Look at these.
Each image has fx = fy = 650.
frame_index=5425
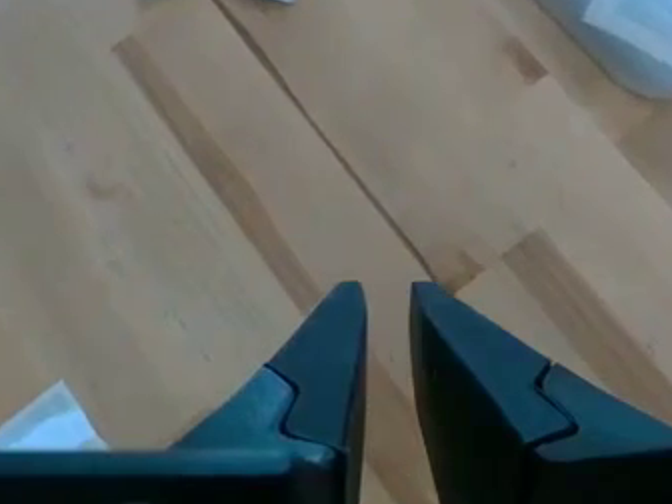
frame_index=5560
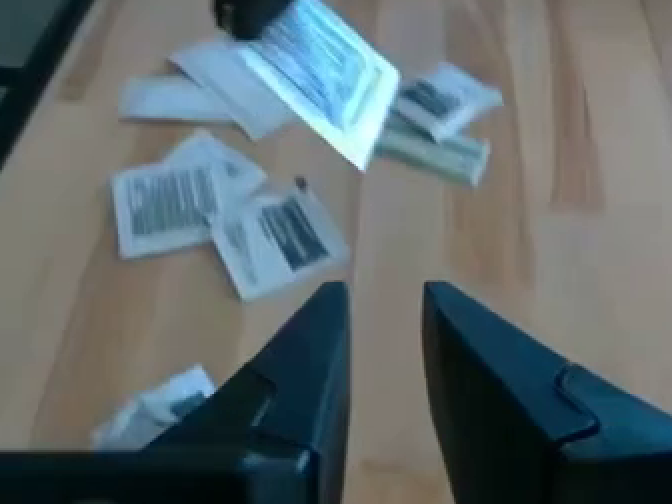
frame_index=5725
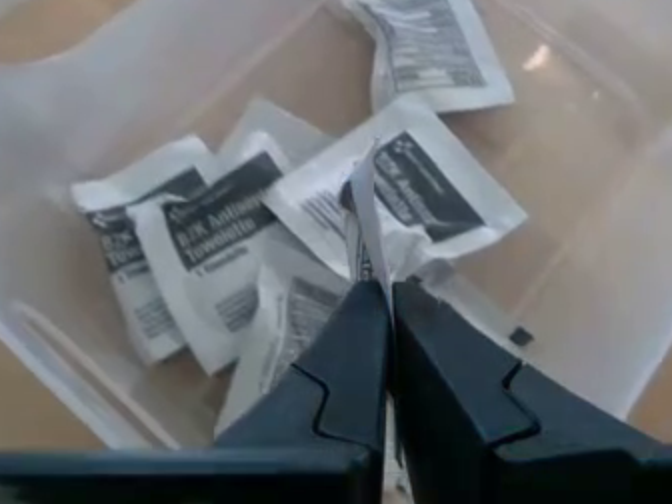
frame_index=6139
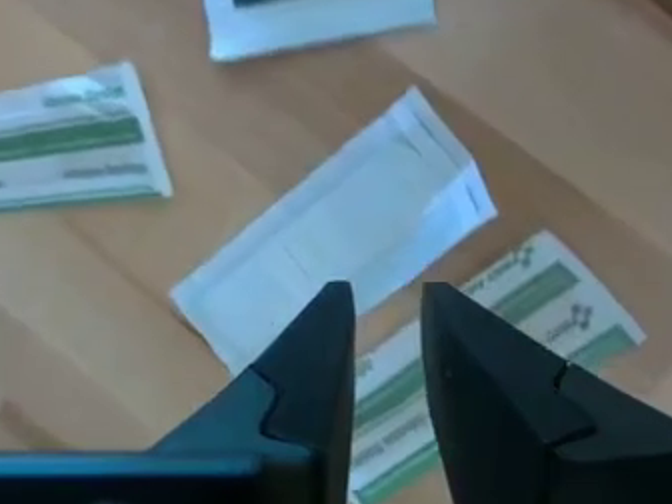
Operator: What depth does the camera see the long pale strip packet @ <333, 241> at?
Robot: 159 millimetres
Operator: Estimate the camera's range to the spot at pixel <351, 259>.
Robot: 159 millimetres
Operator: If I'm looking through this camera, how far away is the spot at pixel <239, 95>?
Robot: 153 millimetres
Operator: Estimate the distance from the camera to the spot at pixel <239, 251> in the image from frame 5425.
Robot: 234 millimetres
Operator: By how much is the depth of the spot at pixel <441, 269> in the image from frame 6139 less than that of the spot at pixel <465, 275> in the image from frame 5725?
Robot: 44 millimetres
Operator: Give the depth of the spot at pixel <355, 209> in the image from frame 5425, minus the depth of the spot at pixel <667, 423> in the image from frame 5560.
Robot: 173 millimetres
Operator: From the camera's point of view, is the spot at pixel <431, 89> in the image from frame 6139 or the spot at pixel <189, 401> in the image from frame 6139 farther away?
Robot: the spot at pixel <189, 401> in the image from frame 6139
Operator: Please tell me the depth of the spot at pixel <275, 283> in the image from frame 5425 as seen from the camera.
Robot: 232 millimetres
